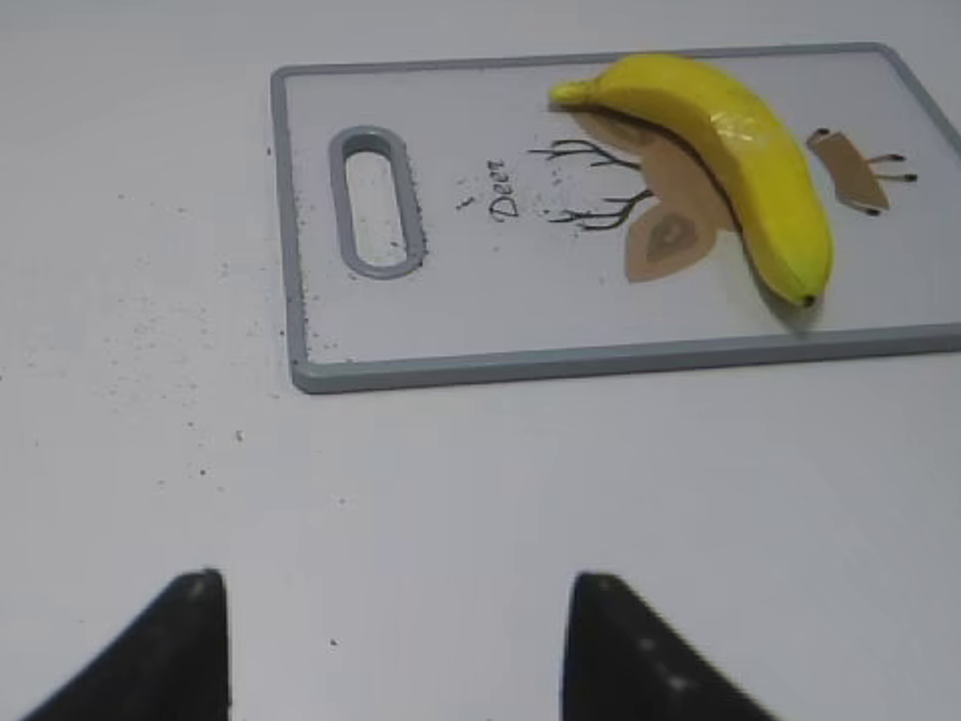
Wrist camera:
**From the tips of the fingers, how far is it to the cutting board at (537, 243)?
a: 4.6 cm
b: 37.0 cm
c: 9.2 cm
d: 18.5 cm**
b

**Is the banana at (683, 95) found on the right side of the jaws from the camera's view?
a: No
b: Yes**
b

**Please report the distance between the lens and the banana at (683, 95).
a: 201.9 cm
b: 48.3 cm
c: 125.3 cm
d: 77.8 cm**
b

